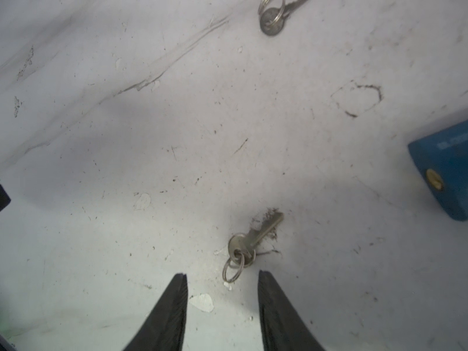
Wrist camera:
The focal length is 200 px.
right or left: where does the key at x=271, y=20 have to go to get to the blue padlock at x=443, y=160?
right

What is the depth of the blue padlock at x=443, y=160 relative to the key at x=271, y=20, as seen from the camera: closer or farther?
closer

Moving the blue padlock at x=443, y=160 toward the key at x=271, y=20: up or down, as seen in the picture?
up

